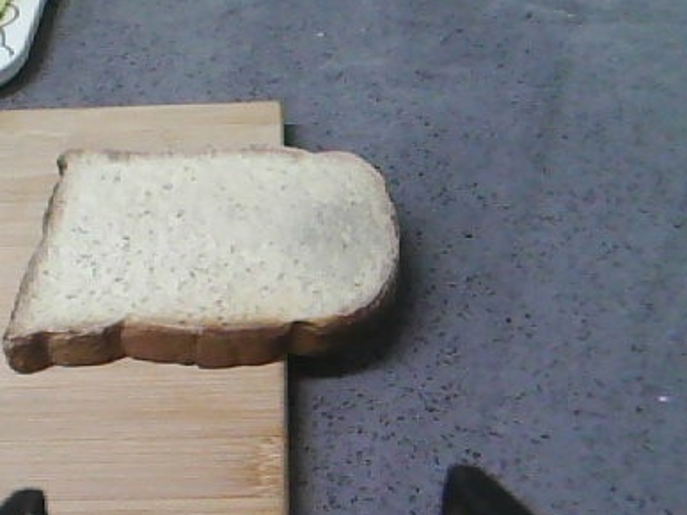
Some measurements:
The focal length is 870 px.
- For a 200 millimeters opening, is the bread at x=219, y=258 narrow enough? (yes/no)
- yes
- How much distance separates the camera from the bread at x=219, y=258? Roughly is fine.
- Estimated at 320 millimeters.
